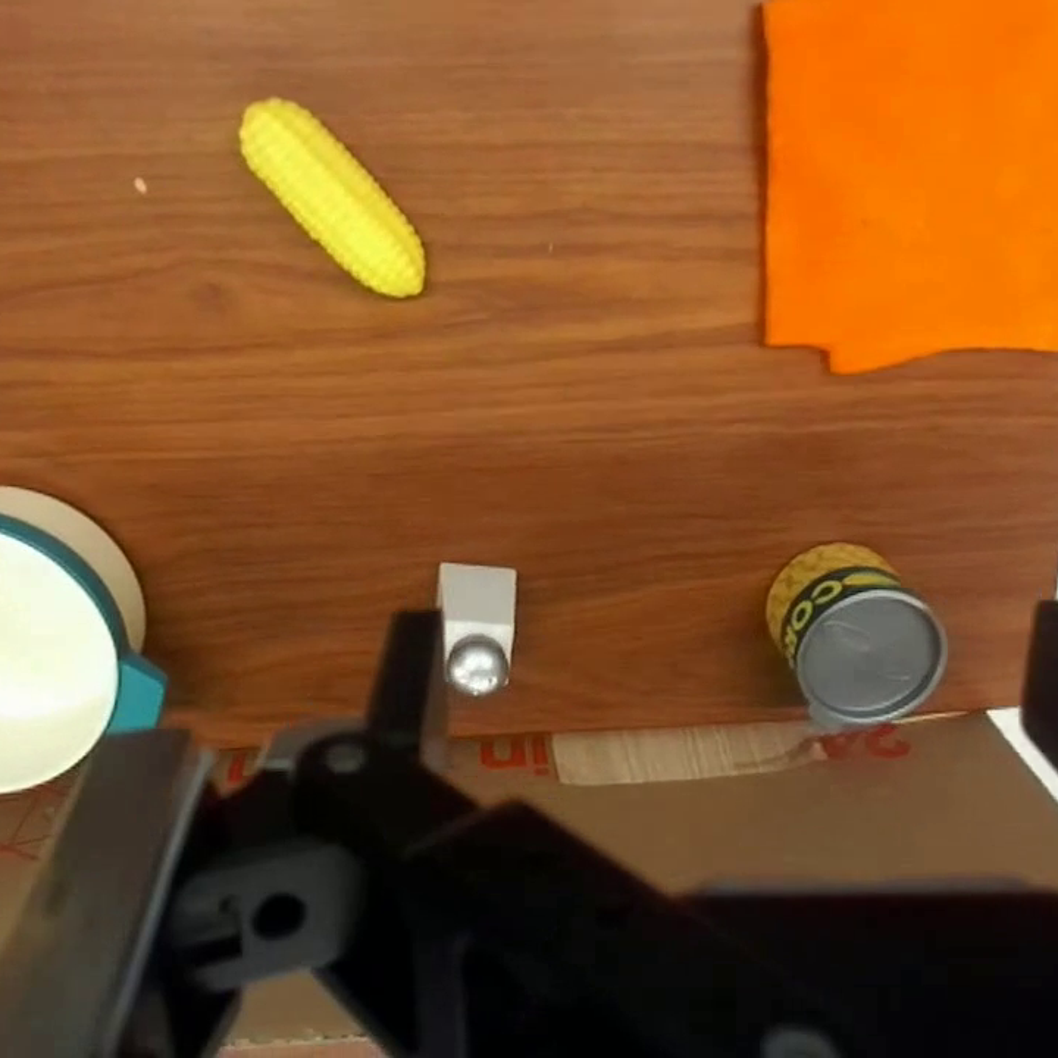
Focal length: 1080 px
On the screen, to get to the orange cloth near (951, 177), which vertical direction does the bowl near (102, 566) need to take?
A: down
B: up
B

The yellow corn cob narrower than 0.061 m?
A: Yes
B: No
A

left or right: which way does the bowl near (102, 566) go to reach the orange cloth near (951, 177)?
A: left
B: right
B

